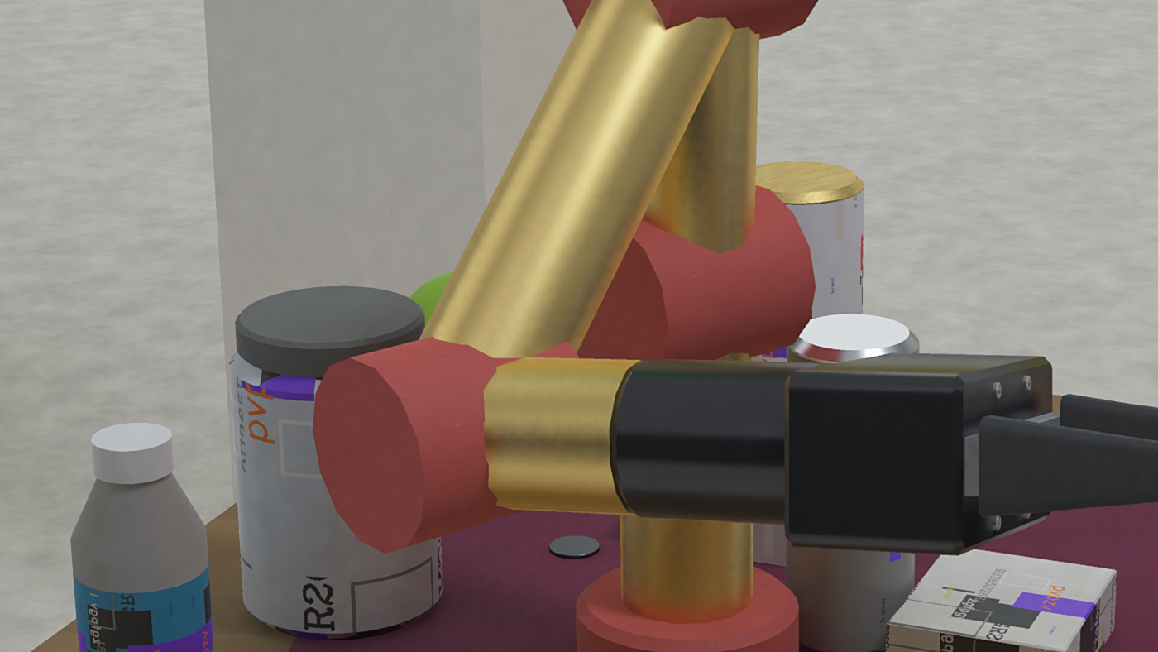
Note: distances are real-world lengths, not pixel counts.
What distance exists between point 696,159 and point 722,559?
0.539 ft

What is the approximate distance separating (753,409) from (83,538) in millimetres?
285

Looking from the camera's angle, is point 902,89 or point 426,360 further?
point 902,89

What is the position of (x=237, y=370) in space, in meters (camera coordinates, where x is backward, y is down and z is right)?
(-1.187, 0.018, -0.141)

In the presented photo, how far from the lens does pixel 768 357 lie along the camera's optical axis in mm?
1424

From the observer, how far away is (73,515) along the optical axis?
318.9 cm

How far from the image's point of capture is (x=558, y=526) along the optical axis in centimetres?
131.8

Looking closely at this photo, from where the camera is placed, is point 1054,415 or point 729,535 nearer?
point 1054,415

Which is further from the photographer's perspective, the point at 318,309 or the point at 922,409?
the point at 318,309

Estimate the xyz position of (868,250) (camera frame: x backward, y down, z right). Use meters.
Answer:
(-4.078, -0.107, 0.410)

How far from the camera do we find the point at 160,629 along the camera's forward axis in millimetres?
1074

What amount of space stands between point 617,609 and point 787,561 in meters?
0.08

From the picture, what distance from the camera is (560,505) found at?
97.1 centimetres

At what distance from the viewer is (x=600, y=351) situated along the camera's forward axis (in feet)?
3.62

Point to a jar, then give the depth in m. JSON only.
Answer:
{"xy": [285, 484], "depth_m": 1.180}

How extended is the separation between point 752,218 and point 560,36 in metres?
1.42

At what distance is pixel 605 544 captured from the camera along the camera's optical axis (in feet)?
4.25

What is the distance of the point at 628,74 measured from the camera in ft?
3.35
